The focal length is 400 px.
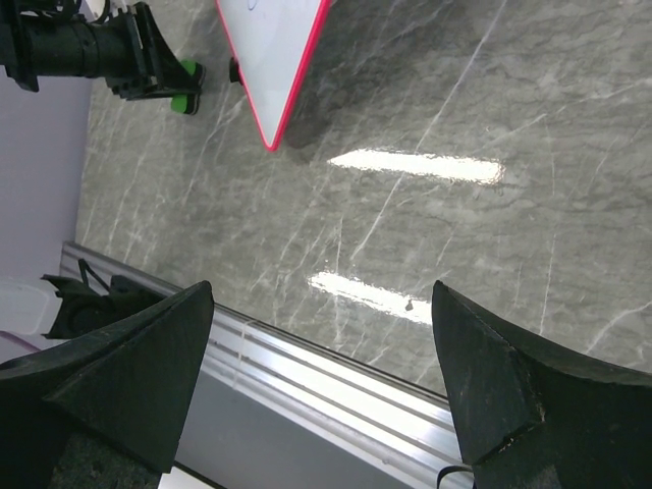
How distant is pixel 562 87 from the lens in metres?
0.327

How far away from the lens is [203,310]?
14.1 centimetres

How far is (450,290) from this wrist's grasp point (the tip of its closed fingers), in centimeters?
4.7

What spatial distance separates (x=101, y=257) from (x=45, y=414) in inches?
28.96

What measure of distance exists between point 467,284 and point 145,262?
0.502 meters

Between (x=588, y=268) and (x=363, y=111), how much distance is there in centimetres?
25.9

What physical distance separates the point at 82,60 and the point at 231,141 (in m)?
0.183

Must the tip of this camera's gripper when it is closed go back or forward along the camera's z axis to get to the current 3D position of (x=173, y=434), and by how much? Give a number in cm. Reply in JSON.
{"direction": "back", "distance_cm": 3.4}

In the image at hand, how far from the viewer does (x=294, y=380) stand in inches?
18.52

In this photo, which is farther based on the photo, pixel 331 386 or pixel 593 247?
pixel 331 386

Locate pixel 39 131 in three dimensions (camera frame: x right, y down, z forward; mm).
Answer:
(-522, -196, 700)

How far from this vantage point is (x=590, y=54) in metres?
0.317

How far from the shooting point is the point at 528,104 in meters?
0.341

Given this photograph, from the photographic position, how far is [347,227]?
435 mm

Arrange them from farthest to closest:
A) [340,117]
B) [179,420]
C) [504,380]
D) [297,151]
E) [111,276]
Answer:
[111,276] → [297,151] → [340,117] → [179,420] → [504,380]

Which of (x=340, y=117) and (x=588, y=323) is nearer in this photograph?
(x=588, y=323)

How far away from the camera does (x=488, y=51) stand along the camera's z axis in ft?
1.176

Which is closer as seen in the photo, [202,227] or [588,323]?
[588,323]

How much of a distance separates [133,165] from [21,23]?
289mm

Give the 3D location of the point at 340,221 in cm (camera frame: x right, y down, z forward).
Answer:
(0.7, -2.3, 44.0)

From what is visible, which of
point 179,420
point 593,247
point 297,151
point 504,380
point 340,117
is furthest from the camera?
point 297,151

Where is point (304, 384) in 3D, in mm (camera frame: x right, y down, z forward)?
(-35, 165, 463)

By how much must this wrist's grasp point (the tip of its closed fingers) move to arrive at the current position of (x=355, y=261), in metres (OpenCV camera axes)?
(0.028, 0.002, 0.281)

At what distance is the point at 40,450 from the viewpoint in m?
0.065

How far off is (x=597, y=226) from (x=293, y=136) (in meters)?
0.324

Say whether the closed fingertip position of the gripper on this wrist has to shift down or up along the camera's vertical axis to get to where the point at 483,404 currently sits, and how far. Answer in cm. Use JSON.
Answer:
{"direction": "down", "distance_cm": 2.1}

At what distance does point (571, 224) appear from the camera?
12.71 inches
